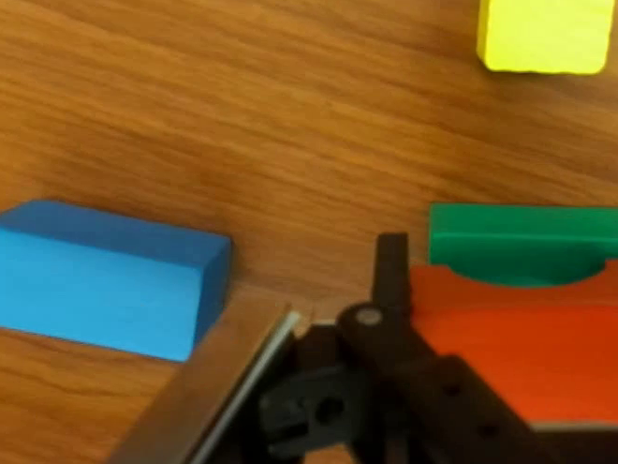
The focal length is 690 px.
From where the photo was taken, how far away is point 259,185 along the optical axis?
212 millimetres

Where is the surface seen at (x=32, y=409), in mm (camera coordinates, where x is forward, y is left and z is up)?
(251, 90, -58)

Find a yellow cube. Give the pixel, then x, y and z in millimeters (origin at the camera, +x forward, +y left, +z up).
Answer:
(550,7), at (154, -57, 53)

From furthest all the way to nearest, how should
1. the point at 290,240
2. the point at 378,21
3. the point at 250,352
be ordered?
the point at 290,240
the point at 378,21
the point at 250,352

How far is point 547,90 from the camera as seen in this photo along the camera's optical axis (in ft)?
0.61

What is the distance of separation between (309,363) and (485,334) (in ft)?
0.15

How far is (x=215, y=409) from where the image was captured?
101mm

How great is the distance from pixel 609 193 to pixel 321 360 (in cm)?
11.9

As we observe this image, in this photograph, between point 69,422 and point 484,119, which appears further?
point 69,422

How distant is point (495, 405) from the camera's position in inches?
3.52

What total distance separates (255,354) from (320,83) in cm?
10.7

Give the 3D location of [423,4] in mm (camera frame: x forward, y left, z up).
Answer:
(186, -32, 64)

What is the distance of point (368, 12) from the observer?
0.19 m

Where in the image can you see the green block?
(537, 222)

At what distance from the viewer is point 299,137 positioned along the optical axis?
20.5 cm

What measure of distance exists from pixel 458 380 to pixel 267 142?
12.6 cm

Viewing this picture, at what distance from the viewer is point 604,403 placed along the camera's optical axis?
0.476 ft

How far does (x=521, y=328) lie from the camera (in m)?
0.14

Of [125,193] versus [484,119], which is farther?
[125,193]
